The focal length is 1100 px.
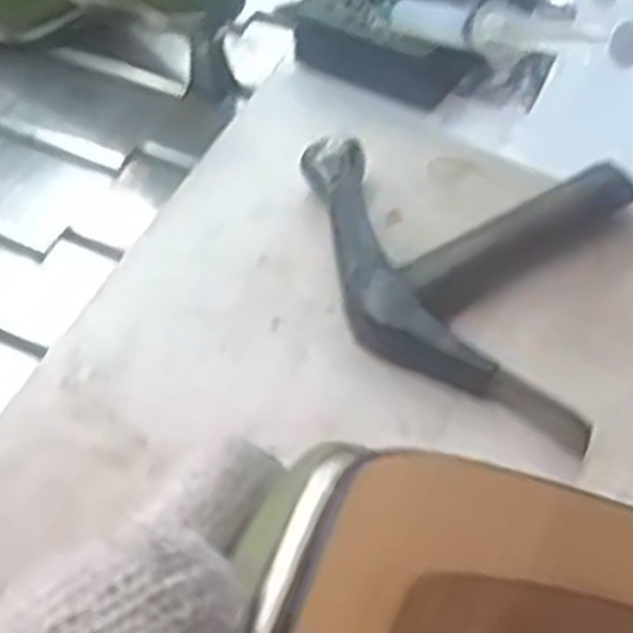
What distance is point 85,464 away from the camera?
41.1cm

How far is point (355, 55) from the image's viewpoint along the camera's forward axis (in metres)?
0.515

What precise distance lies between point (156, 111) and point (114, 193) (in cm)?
7.8

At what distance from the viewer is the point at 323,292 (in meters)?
0.448

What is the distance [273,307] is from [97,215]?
6.15 inches

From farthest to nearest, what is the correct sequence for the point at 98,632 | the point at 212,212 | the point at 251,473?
the point at 212,212
the point at 251,473
the point at 98,632

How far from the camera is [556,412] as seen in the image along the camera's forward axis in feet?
1.278

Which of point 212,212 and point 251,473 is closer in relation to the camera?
point 251,473

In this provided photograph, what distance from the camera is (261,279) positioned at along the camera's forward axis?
0.457 metres

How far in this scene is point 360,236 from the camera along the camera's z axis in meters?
0.436

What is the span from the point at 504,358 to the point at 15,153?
31.7 cm

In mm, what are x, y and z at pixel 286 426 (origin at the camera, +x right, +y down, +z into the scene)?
(-11, 40, 413)

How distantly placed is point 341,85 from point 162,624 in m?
0.435

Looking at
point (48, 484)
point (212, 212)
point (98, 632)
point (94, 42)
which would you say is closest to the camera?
point (98, 632)

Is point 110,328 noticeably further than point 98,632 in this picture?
Yes

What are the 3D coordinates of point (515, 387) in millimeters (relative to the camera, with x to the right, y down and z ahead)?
(73, 26, 400)

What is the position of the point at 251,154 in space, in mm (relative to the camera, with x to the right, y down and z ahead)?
(-30, -74, 501)

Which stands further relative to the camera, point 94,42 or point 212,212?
point 94,42

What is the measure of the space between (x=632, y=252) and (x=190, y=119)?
28.5 cm

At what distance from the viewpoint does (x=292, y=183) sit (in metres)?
0.482

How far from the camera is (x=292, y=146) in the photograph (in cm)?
49.6

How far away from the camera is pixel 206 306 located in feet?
1.475

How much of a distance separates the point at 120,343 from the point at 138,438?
0.044m
